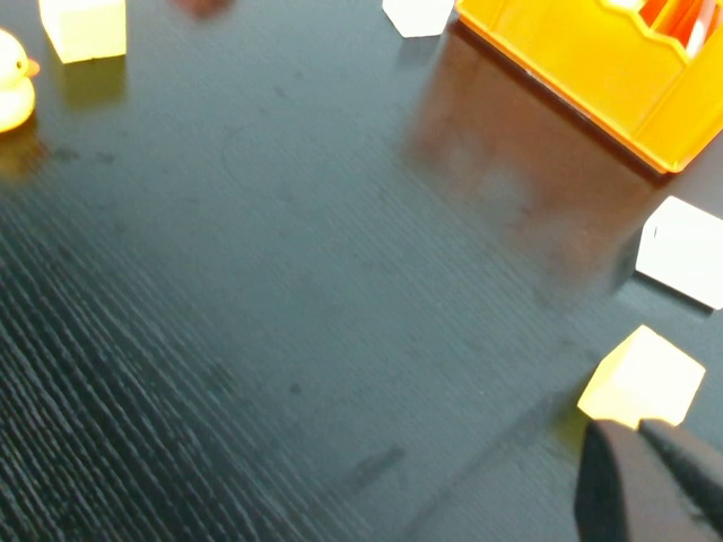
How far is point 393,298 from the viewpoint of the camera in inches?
13.65

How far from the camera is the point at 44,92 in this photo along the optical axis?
36.5 centimetres

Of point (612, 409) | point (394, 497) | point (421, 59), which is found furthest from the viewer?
point (421, 59)

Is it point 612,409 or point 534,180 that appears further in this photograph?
point 534,180

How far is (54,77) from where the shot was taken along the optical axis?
373 millimetres

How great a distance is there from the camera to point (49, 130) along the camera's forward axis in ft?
1.153

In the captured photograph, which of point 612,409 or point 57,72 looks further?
point 57,72

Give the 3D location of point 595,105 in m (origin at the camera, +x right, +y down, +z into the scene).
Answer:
(0.159, -0.122, 0.465)

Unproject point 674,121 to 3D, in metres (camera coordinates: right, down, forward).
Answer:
(0.200, -0.105, 0.438)

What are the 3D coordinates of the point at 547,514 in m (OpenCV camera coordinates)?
(0.082, 0.100, 0.301)

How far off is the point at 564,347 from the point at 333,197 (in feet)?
0.479

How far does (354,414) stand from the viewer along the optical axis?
304mm

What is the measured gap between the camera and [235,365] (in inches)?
11.96

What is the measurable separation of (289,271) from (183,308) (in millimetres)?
56

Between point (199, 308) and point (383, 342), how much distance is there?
0.088m

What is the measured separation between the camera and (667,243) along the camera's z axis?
393 mm

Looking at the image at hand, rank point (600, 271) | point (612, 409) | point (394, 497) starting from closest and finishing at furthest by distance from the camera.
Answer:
point (394, 497)
point (612, 409)
point (600, 271)

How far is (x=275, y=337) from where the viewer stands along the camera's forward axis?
31.7 cm

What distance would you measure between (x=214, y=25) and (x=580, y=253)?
264 millimetres

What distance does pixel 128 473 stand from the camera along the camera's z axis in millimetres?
267

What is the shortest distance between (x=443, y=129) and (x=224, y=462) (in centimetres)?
25.3

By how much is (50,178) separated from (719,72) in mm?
375

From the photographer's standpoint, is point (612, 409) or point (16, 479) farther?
point (612, 409)
